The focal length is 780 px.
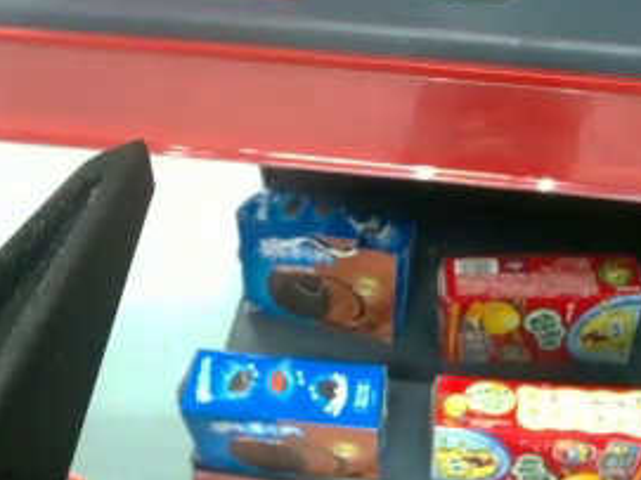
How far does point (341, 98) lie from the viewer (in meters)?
0.258

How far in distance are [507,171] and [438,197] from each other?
381 millimetres

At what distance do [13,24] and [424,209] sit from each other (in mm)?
398

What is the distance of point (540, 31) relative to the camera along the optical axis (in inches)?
9.75

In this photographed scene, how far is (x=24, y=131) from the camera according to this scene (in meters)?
0.288

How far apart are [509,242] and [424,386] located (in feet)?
0.439

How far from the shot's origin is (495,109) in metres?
0.248

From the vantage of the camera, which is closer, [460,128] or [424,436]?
[460,128]

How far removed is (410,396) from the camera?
1.961 ft

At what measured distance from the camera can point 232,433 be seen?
1.770 ft

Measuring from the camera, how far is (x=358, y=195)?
616mm

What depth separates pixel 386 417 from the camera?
58.7cm

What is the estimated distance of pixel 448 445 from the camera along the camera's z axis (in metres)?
0.521

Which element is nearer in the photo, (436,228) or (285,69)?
(285,69)

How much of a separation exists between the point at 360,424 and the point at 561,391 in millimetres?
136

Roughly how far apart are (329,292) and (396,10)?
0.381 m

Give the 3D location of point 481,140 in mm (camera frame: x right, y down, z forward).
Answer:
(54, -33, 254)

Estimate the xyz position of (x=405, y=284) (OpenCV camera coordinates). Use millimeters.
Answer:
(69, 36, 616)

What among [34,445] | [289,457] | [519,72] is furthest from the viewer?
[289,457]

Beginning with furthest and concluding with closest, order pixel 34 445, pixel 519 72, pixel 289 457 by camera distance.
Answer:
pixel 289 457, pixel 519 72, pixel 34 445

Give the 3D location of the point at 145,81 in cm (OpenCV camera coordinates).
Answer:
(-5.9, -5.4, 27.0)

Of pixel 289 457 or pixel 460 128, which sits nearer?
pixel 460 128

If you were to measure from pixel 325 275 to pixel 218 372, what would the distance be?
0.122 m
